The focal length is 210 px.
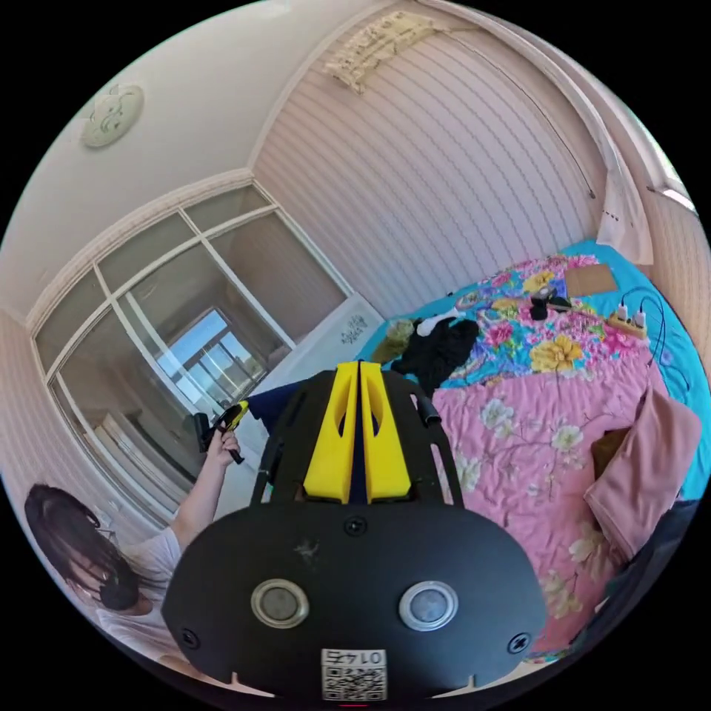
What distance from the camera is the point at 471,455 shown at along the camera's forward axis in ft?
1.839

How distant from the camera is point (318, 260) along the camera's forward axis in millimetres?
2012

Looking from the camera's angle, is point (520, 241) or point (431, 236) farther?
point (431, 236)

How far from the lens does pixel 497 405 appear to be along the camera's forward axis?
608 millimetres

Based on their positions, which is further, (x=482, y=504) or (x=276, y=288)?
(x=276, y=288)

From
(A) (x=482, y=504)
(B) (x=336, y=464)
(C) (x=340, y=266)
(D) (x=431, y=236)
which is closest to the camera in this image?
(B) (x=336, y=464)

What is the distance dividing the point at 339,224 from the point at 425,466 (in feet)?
6.825

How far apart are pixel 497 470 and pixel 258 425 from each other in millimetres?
1402

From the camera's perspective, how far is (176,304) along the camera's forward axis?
47.89 inches

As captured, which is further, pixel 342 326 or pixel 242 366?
pixel 342 326

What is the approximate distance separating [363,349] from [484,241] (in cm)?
137.2

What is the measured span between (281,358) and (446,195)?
1.796 meters

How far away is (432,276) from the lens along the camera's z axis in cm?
162.8

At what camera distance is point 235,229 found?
60.59 inches

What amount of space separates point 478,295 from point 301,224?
1830 mm

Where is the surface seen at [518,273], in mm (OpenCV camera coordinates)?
(1092, -601, 1064)

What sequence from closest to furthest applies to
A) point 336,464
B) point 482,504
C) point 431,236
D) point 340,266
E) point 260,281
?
point 336,464, point 482,504, point 431,236, point 260,281, point 340,266

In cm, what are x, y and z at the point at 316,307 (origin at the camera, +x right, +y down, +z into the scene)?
(-38.6, -52.8, 191.4)

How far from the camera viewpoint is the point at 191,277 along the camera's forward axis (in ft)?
4.201

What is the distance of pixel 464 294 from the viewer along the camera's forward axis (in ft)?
4.680

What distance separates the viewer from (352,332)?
1957 mm

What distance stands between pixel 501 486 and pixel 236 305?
6.390ft

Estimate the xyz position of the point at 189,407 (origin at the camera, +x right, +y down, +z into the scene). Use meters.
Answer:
(-1.149, 0.306, 1.124)
